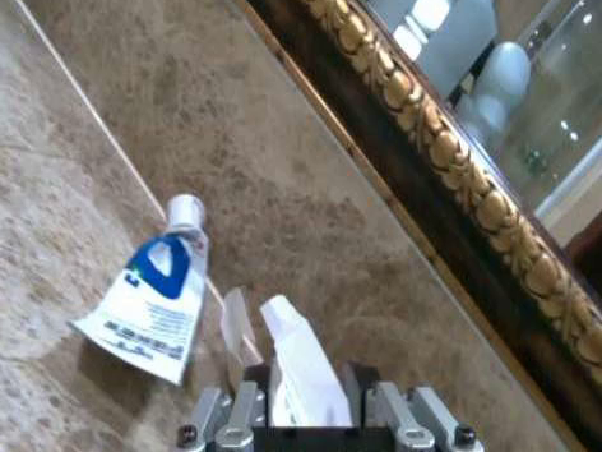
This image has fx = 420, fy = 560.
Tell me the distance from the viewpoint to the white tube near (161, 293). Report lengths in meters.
0.249 meters.
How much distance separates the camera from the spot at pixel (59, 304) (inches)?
7.7 inches.
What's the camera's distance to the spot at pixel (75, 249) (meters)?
0.226 meters.
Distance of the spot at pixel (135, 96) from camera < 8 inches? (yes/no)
No.
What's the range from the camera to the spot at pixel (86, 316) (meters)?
0.204 meters.
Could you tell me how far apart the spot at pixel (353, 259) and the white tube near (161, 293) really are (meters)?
0.125 meters.
